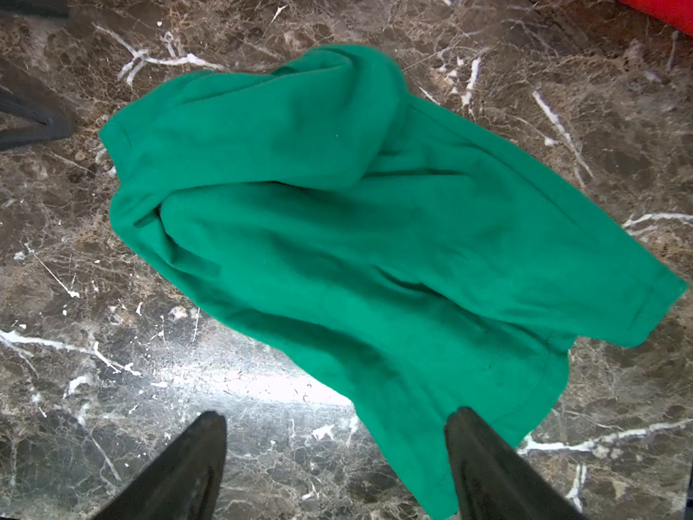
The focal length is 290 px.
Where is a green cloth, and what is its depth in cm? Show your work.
Location: (517, 273)
Opposite edges: (192, 73), (557, 398)
Span in pixels = √((557 - 192)² + (398 - 73)²) = 489 px
Physical span ≈ 38.4 cm
Depth = focal length × physical span / span in pixels = 290 × 38.4 / 489 = 22.8 cm
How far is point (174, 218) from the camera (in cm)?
22.0
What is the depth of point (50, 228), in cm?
25.1
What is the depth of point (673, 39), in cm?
24.7
